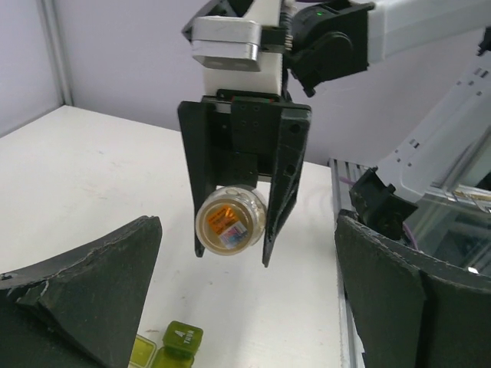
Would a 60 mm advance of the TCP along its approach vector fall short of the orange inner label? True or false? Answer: false
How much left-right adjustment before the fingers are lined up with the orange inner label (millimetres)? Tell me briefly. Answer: 17 mm left, roughly.
